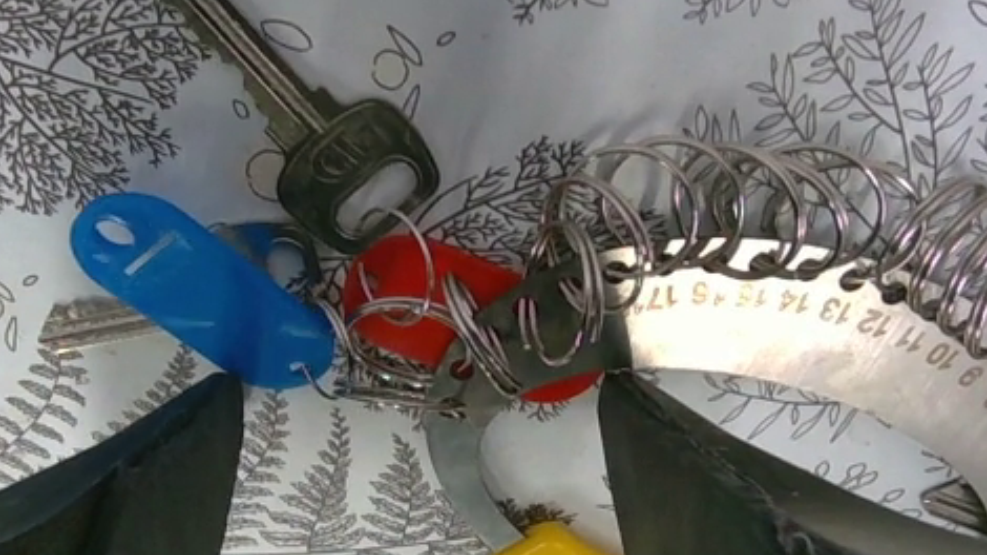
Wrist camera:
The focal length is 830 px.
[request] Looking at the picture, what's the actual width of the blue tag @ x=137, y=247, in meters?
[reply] A gripper closing on the blue tag @ x=137, y=247 needs an opening of about 0.017 meters.
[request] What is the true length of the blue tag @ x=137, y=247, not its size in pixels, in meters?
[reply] The actual length of the blue tag @ x=137, y=247 is close to 0.048 meters.
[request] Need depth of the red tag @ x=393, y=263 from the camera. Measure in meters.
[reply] From where the picture was taken, the red tag @ x=393, y=263 is about 0.140 meters away.
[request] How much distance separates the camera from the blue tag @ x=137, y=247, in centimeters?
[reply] Relative to the camera, the blue tag @ x=137, y=247 sits at a depth of 13.1 centimeters.
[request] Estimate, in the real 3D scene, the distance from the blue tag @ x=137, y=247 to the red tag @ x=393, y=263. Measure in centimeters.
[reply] The distance separating the blue tag @ x=137, y=247 and the red tag @ x=393, y=263 is roughly 4.1 centimeters.
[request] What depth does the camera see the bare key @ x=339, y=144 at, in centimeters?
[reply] The bare key @ x=339, y=144 appears at a camera distance of 13.1 centimeters.
